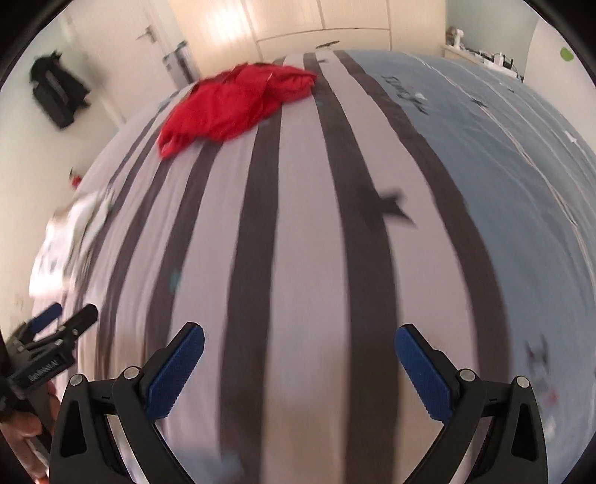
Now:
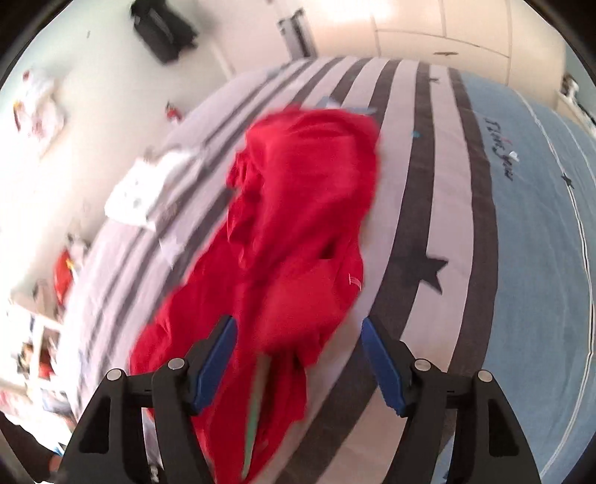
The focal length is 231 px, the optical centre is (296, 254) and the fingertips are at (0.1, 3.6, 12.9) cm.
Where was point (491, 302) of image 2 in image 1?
[464, 212]
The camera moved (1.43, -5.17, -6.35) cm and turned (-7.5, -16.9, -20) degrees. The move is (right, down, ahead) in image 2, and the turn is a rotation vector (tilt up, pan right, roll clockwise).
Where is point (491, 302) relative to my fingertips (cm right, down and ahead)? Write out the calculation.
Match in image 1: (464, 212)
Lens distortion: too large to triangulate
Depth ~ 20.3 cm
Right of the camera ~ 23.9 cm
Down from the camera ~ 5.9 cm
Offset = (right, down, depth) - fingertips = (23.9, 5.9, 20.3) - (0.1, 3.6, 12.9) = (23.8, 2.3, 7.4) cm
Between the fingers? no
